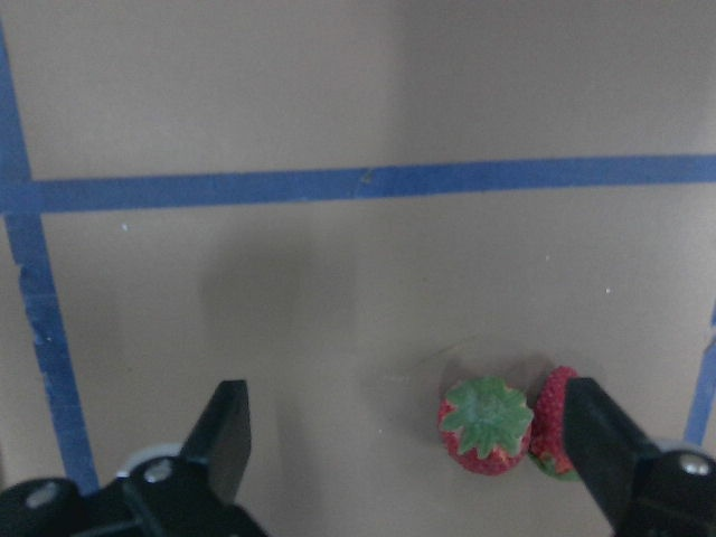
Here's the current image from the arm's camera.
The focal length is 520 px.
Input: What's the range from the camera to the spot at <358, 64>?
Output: approximately 15.0 centimetres
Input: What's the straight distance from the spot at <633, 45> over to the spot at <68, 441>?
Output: approximately 22.3 centimetres
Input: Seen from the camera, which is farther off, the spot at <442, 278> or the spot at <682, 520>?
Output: the spot at <442, 278>
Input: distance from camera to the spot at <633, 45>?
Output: approximately 16.0 centimetres
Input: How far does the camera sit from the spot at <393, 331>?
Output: approximately 18.1 centimetres
